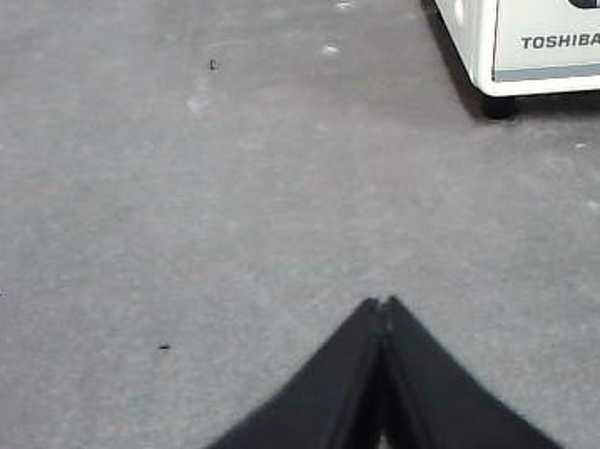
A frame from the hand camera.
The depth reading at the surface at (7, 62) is 50.3 cm.
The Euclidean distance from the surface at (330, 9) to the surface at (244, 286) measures 29.8 cm.
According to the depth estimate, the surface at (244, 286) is 31.4 cm from the camera.
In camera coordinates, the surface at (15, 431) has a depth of 26.8 cm.
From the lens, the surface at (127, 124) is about 42.9 cm away.
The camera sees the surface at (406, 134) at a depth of 40.1 cm.
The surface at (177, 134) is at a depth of 41.7 cm.
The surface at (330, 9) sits 54.6 cm from the camera.
